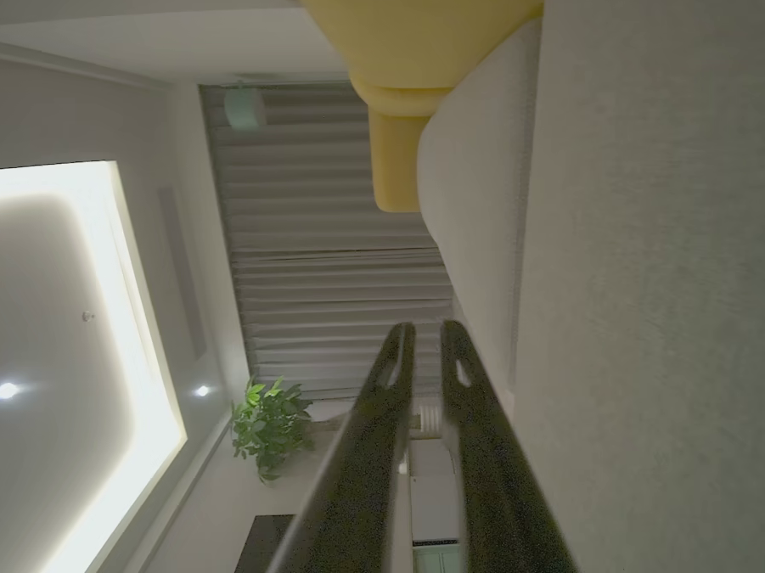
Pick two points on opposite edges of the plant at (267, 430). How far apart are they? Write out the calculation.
True size ≈ 59.3 cm
Edge pixels: (234, 434), (307, 426)
Apparent size = √((307 − 234)² + (434 − 426)²) = 73 px
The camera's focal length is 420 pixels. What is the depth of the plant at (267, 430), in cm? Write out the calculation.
Depth = focal length × true size ÷ apparent size = 420 × 59.3 ÷ 73 = 341.2 cm
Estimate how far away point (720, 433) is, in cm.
15.5
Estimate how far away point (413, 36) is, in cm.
75.7
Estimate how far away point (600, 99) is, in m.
0.237
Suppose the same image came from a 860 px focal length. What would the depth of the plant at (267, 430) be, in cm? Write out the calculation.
Depth = focal length × true size ÷ apparent size = 860 × 59.3 ÷ 73 = 698.6 cm
